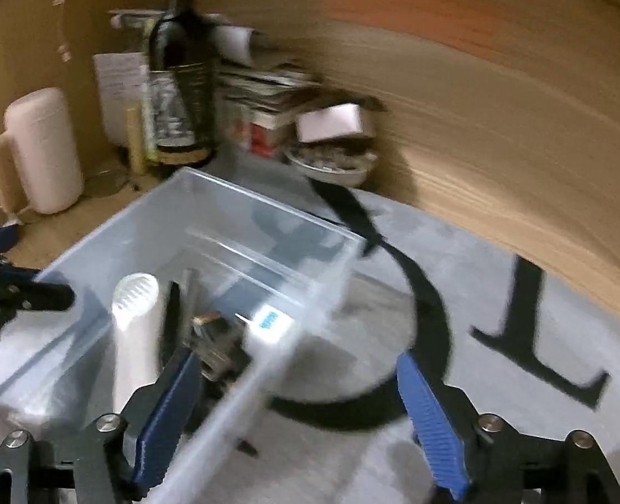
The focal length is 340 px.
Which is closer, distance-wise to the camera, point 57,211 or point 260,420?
point 260,420

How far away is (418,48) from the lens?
1.102 ft

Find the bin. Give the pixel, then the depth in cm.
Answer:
(224, 213), 28.3 cm

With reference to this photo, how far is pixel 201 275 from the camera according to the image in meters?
0.290

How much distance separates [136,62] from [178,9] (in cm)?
13.0

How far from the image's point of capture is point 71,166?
0.343 meters

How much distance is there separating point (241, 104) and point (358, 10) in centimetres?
18.8

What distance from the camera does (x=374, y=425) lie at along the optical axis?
20.8 centimetres

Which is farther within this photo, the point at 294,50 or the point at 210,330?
the point at 294,50

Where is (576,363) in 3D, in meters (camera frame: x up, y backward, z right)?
(-0.106, -0.250, 0.268)

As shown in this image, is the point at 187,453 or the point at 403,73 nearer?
the point at 187,453

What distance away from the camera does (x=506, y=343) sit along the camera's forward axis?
0.268m

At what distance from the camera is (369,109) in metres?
0.397

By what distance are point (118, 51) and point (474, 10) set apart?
46.9 centimetres

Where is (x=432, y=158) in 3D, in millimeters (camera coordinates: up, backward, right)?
(120, -405, 156)

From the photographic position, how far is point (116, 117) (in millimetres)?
410

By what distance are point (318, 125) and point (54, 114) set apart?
313 millimetres

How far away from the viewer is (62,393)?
0.613ft
